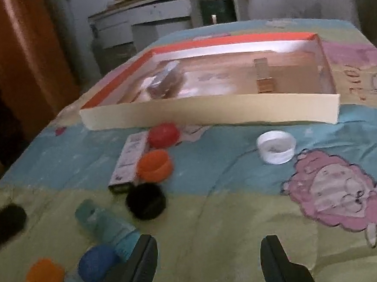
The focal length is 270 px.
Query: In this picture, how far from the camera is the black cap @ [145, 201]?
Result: 19.0 centimetres
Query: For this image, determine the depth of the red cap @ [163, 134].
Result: 25.4 centimetres
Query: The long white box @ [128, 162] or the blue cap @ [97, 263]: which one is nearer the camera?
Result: The blue cap
